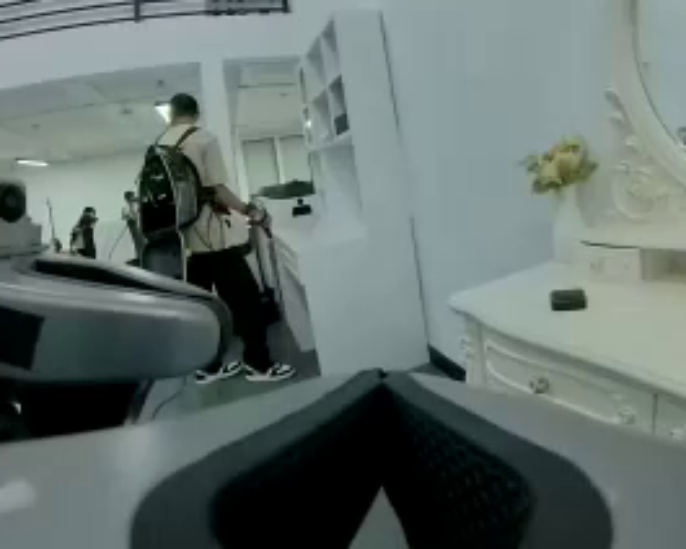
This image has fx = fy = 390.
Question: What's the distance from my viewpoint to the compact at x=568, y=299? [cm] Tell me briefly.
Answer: Looks like 66.0 centimeters.

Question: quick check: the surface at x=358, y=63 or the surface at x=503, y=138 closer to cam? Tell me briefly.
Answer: the surface at x=503, y=138

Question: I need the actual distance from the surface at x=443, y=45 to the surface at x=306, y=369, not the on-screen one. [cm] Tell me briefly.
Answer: It's about 183.6 centimeters.

